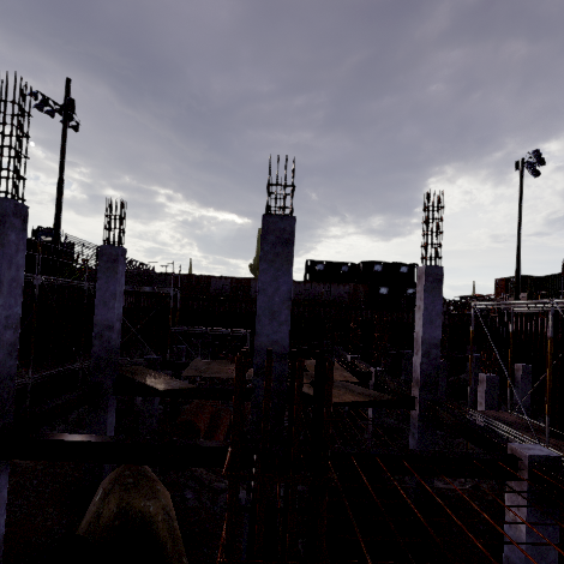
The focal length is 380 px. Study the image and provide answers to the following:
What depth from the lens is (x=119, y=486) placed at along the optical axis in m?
8.07

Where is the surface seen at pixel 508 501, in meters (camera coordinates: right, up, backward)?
(4.34, -4.20, -7.15)

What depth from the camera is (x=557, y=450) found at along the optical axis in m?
9.91

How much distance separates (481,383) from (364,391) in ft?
26.7

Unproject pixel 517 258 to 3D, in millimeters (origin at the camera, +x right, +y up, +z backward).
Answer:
(17312, 1688, -28202)

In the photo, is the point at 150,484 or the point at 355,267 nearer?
the point at 150,484

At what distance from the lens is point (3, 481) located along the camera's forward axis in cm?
680

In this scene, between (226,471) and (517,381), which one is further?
(517,381)

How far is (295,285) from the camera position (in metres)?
39.1

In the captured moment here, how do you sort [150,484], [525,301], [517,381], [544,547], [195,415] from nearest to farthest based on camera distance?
[544,547] < [150,484] < [525,301] < [195,415] < [517,381]

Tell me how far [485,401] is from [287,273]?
47.3 feet

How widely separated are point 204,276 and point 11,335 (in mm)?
32025

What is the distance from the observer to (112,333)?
11514 millimetres

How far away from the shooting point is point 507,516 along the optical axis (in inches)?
281

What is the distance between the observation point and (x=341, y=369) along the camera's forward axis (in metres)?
16.9

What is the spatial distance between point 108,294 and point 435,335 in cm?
1007

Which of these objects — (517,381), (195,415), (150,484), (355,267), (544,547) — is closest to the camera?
(544,547)

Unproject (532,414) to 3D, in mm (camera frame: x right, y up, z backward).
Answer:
(14585, -7732, -21958)

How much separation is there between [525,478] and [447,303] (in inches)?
2368

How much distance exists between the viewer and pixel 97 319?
37.8ft

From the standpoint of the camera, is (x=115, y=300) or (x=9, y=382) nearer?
(x=9, y=382)

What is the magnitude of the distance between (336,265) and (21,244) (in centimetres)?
3888

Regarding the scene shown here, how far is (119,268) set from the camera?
11.8 meters
